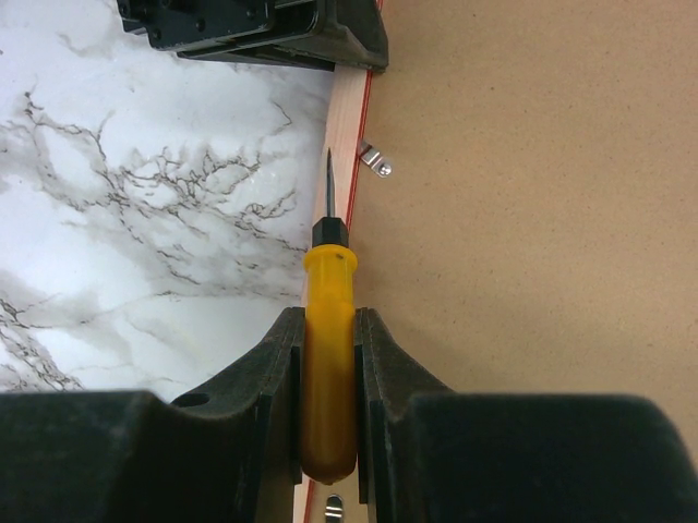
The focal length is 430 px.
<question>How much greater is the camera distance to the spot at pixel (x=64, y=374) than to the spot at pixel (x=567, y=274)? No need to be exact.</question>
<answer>0.05 m</answer>
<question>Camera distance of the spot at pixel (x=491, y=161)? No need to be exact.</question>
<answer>0.19 m</answer>
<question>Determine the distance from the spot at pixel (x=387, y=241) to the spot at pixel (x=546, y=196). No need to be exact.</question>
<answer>0.07 m</answer>
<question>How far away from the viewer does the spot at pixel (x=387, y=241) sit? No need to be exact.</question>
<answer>0.20 m</answer>
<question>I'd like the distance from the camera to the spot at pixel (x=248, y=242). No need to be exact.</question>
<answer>0.22 m</answer>
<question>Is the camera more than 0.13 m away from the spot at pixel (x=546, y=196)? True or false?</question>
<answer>true</answer>
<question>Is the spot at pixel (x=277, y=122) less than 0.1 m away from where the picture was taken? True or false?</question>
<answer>false</answer>
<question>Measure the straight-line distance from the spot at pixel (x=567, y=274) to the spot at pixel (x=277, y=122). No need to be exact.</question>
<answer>0.16 m</answer>
